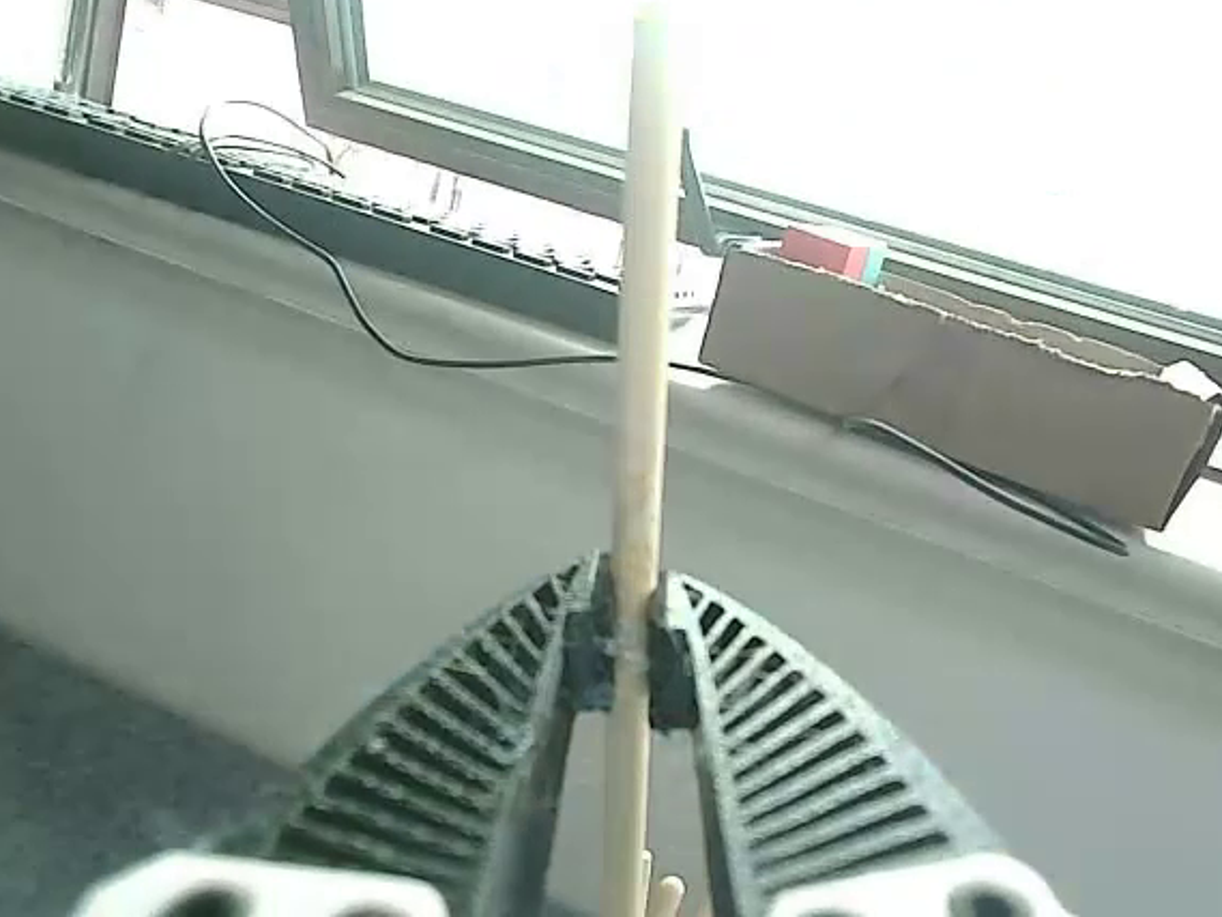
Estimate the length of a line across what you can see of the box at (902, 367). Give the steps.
Real span: about 18.4 cm
Endpoints: (712, 310), (1206, 459)
Span in the image = sqrt((1206 - 712)^2 + (459 - 310)^2) = 516 px
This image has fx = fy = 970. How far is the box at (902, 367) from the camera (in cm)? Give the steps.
Depth = focal length * real span / span in the image = 970 * 18.4 / 516 = 34.6 cm
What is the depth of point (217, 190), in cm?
43.7
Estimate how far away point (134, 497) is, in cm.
52.3
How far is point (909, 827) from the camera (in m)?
0.083
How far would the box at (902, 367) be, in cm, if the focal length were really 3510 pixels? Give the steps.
Depth = focal length * real span / span in the image = 3510 * 18.4 / 516 = 125.2 cm
